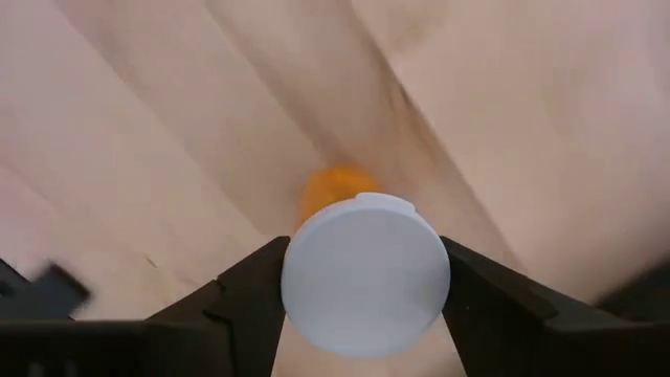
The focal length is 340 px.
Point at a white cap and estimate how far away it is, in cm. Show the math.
Position in the image: (366, 275)
Opposite edges: (300, 332), (427, 224)
Size in pixels = √((427 − 300)² + (332 − 224)²) = 167 px
True size ≈ 4.2 cm
Depth = focal length × true size ÷ size in pixels = 340 × 4.2 ÷ 167 = 8.6 cm
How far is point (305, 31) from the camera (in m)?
0.136
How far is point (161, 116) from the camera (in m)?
0.143
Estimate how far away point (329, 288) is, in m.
0.083
